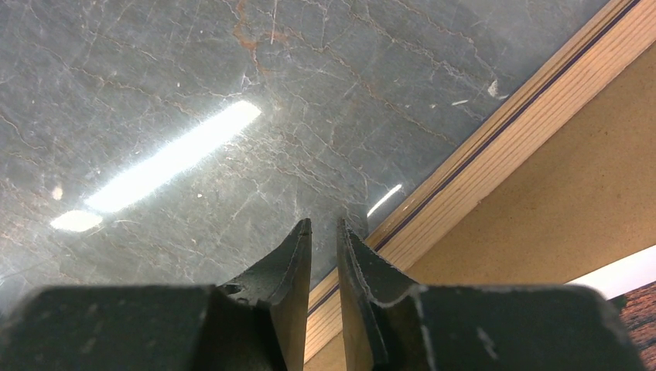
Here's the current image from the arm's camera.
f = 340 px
Which direction and how far sideways to align the fingertips with the white strip near 627,273? I need it in centimeters. No need to be exact. Digits only. Positive means left.
-15
